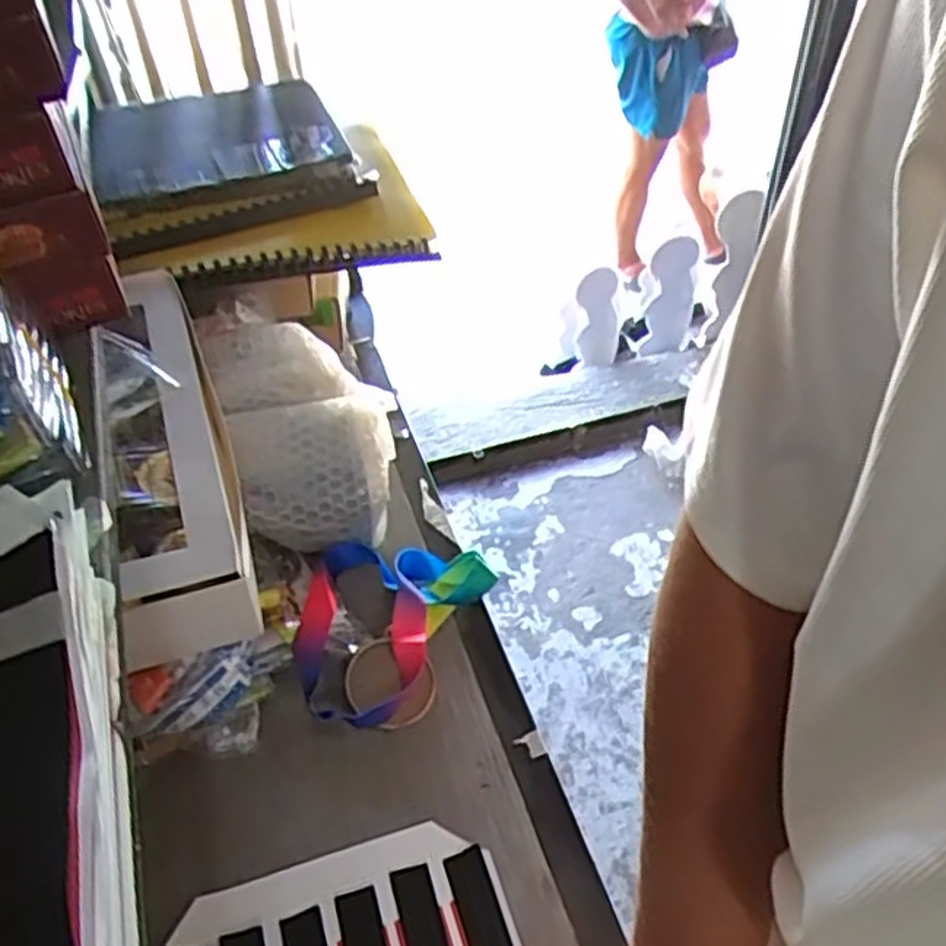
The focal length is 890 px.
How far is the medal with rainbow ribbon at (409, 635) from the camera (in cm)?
64.5
